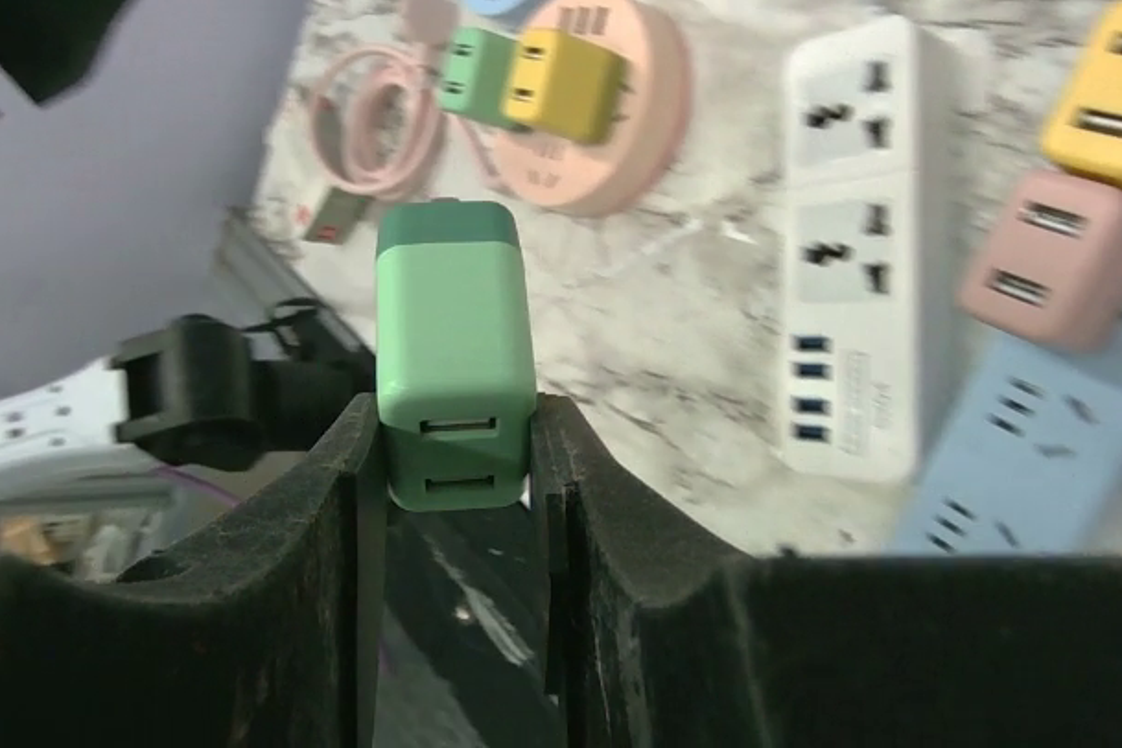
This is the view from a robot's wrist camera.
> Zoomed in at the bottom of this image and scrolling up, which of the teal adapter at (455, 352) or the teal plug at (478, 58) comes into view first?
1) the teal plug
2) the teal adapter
2)
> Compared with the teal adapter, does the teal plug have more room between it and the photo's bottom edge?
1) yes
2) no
1)
